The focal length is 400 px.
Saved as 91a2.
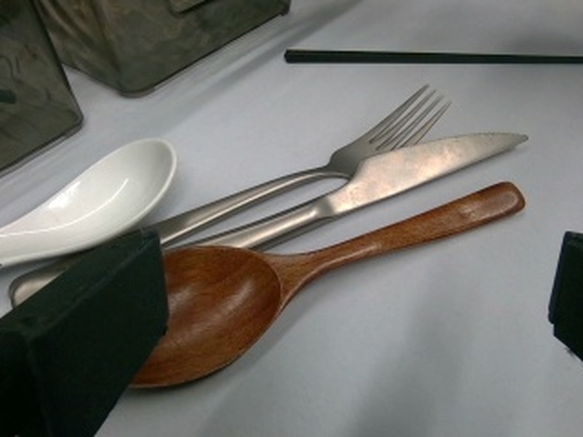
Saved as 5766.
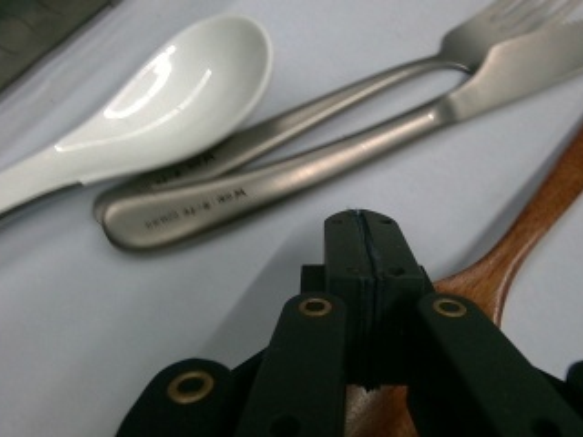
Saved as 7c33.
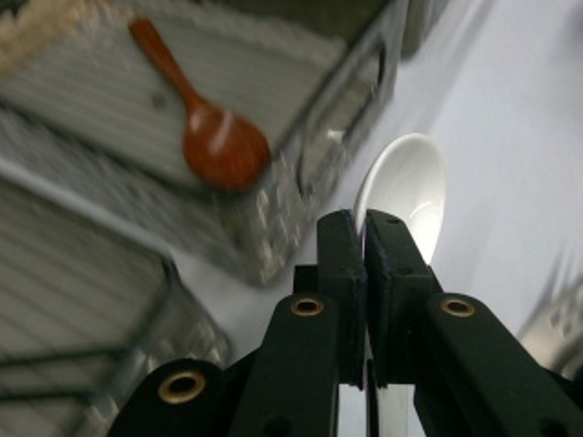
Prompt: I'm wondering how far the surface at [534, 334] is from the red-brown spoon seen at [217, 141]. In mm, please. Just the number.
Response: 180

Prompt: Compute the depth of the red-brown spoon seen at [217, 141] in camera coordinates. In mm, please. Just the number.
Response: 218

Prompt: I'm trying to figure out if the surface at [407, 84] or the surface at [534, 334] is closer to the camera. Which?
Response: surface at [534, 334]

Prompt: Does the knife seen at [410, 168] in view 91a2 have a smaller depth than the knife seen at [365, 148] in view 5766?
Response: Nope

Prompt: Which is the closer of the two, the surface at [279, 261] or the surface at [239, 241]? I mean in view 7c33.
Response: surface at [239, 241]

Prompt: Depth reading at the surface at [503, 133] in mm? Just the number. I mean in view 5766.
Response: 133

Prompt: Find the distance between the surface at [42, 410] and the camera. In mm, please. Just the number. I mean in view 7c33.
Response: 167

